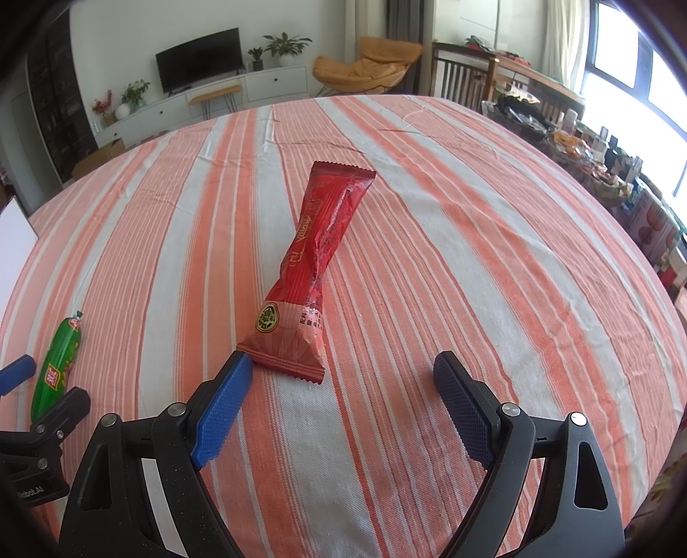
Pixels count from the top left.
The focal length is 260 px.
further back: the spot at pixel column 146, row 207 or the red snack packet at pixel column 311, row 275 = The spot at pixel column 146, row 207.
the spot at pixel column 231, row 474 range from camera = 8.5 cm.
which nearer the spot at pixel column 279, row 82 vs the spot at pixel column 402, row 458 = The spot at pixel column 402, row 458.
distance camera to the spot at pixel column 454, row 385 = 8.8 cm.
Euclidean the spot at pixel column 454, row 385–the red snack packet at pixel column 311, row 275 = 7.5 cm.
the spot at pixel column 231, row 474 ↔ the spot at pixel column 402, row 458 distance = 7.4 cm.
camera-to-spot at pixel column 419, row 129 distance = 30.3 cm.
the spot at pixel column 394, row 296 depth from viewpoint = 14.0 cm.
